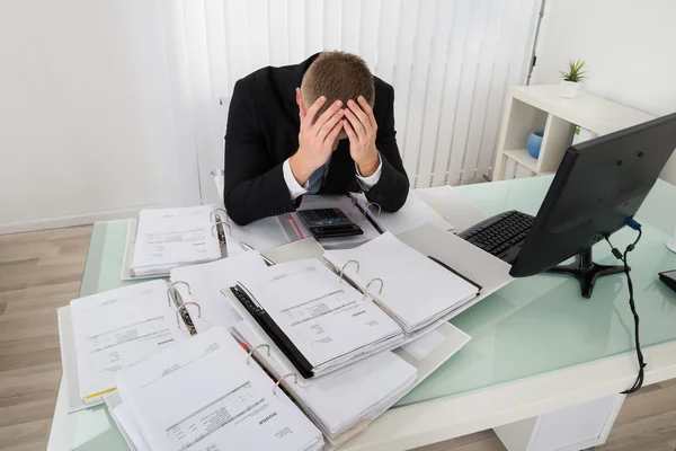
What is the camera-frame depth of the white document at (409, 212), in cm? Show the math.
Edge pixels: (351, 194), (455, 231)
True span parallel to the image plane ≈ 30.8 cm
Span in pixels = √((455 - 351)² + (231 - 194)²) = 110 px
Focal length ≈ 520 px
Depth = focal length · true span / span in pixels = 520 · 30.8 / 110 = 145.6 cm
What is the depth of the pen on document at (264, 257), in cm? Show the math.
Edge pixels: (239, 241), (273, 265)
True span parallel to the image plane ≈ 9.7 cm
Span in pixels = √((273 - 239)² + (265 - 241)²) = 42 px
Depth = focal length · true span / span in pixels = 520 · 9.7 / 42 = 120.1 cm
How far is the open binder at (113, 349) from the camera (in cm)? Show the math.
Edge pixels: (60, 347), (199, 310)
True span parallel to the image plane ≈ 27.3 cm
Span in pixels = √((199 - 60)² + (347 - 310)²) = 144 px
Depth = focal length · true span / span in pixels = 520 · 27.3 / 144 = 98.6 cm
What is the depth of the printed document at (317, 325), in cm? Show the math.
Edge pixels: (230, 289), (402, 340)
True span parallel to the image plane ≈ 33.5 cm
Span in pixels = √((402 - 230)² + (340 - 289)²) = 179 px
Depth = focal length · true span / span in pixels = 520 · 33.5 / 179 = 97.3 cm
